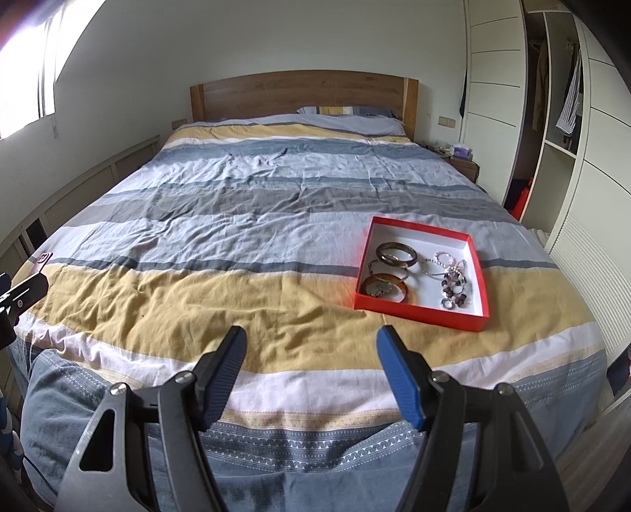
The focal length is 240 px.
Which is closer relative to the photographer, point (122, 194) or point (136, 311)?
point (136, 311)

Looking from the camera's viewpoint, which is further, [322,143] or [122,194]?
[322,143]

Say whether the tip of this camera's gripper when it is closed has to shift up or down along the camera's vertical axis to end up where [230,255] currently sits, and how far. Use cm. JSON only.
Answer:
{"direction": "up", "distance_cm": 5.5}

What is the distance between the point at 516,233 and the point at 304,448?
708 mm

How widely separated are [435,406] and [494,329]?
1.071ft

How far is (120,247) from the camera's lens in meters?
0.444

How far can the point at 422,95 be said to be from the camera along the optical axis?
149.6cm

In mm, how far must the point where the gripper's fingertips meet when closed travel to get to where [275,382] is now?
161

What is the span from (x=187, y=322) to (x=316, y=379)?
18.6 cm

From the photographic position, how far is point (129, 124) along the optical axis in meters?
1.311

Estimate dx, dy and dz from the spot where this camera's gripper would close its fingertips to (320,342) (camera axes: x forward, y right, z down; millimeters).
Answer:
(167, 10, 61)

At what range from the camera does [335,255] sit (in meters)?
0.429

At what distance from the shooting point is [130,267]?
392 millimetres

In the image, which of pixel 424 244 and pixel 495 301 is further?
pixel 424 244

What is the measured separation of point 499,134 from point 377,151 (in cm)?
108.1

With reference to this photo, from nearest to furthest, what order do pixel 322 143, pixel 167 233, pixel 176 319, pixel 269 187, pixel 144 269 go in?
pixel 176 319, pixel 144 269, pixel 167 233, pixel 269 187, pixel 322 143

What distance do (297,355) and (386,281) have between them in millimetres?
185

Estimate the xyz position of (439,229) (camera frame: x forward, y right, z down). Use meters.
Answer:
(0.424, 0.249, -0.071)

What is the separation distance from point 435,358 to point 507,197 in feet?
5.440

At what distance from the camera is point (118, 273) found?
37.5 cm

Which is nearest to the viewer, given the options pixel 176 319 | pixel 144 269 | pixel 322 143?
pixel 176 319

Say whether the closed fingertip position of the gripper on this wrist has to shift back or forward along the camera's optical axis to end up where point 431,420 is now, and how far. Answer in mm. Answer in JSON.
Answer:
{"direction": "back", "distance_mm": 70}

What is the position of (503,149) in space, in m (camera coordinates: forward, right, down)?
(1.138, 1.327, -0.805)

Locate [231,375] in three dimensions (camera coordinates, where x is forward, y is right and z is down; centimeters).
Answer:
(9.3, -3.5, 4.8)

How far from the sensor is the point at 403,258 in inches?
16.51

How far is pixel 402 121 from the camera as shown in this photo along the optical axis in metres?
1.606

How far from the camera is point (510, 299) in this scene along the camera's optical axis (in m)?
0.319
